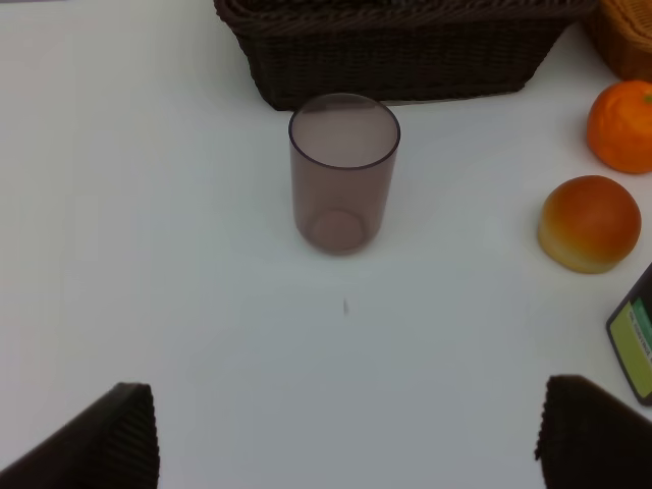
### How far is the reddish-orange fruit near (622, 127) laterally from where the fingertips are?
21.8 centimeters right.

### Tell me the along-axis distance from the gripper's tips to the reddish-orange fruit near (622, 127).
Approximately 36.5 centimeters.

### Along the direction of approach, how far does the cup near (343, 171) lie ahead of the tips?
Approximately 23.9 centimeters.

